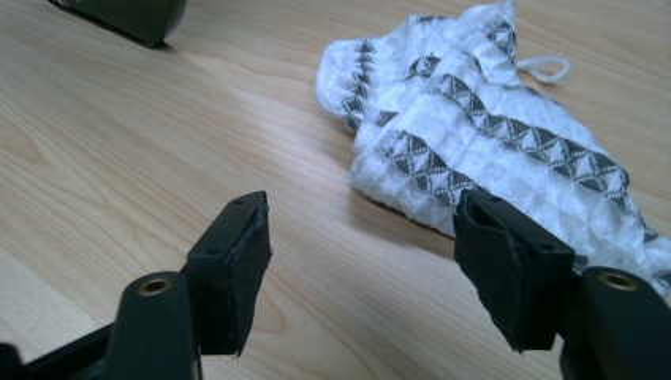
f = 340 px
camera to the point at (347, 347) distance pls
Answer in inches. Approximately 5.0 inches.
Depth-wise, which is further back, the point at (30, 184) or the point at (309, 325)? My answer is the point at (30, 184).
Along the viewing direction, how far away is the point at (184, 300) in inches? 2.4 inches, roughly.
Camera-to-point at (480, 349) range in inches? Depth: 4.9 inches.
Given the point at (334, 144) and the point at (375, 277), return the one farther from the camera. Farther: the point at (334, 144)
